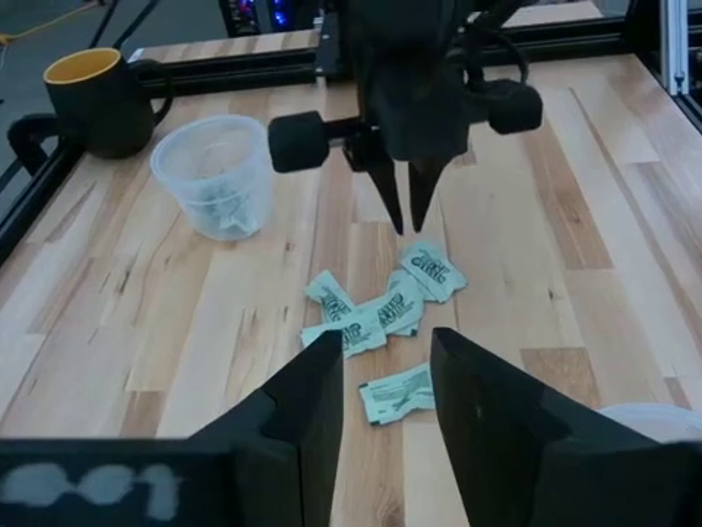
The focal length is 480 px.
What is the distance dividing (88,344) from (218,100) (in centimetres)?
40.7

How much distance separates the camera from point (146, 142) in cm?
59.1

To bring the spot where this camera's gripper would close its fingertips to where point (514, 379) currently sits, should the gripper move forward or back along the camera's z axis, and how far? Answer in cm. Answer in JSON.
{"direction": "back", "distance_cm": 3.1}

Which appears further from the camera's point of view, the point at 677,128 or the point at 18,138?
the point at 18,138

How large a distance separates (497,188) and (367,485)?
1.024 ft

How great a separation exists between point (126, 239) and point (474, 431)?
18.82 inches

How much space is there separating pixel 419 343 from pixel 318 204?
19.5cm

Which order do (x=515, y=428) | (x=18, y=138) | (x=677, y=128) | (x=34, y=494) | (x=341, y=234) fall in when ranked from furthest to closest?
1. (x=18, y=138)
2. (x=677, y=128)
3. (x=341, y=234)
4. (x=515, y=428)
5. (x=34, y=494)

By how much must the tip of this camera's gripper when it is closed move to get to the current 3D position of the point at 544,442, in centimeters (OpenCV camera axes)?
(1.5, 0.2, -5.1)

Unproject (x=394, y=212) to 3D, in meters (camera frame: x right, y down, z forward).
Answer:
(0.033, -0.039, 0.364)

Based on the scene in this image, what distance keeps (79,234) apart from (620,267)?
520 millimetres

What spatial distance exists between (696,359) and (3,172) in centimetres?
278.1

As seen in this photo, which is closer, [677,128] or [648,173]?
[648,173]

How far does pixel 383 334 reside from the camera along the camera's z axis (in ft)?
1.197

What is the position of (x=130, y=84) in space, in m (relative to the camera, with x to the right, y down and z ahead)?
(-0.258, -0.210, 0.552)

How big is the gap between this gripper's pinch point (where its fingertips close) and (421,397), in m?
0.232

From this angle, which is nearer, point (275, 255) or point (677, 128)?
point (275, 255)

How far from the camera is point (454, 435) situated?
0.292 feet

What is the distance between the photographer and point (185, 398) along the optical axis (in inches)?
13.73

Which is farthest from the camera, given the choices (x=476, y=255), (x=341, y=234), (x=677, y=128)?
(x=677, y=128)

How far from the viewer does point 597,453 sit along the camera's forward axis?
0.167 ft

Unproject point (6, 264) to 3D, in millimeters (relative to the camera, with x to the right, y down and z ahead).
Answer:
(-351, 1, 476)

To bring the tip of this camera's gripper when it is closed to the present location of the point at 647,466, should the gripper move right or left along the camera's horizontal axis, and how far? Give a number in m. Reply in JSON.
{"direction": "right", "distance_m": 0.017}

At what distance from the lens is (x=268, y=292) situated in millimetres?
413

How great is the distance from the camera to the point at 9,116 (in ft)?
8.808

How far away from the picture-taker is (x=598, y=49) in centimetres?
63.4

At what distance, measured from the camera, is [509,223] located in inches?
17.27
